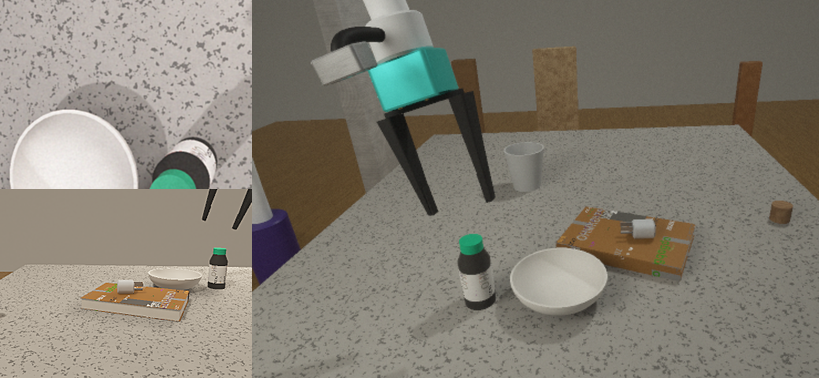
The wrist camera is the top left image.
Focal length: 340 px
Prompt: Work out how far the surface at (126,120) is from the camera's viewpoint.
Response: 34.1 cm

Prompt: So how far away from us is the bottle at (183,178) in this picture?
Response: 22.7 cm

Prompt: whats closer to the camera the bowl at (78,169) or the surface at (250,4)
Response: the surface at (250,4)

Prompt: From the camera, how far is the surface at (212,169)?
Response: 27.5 cm

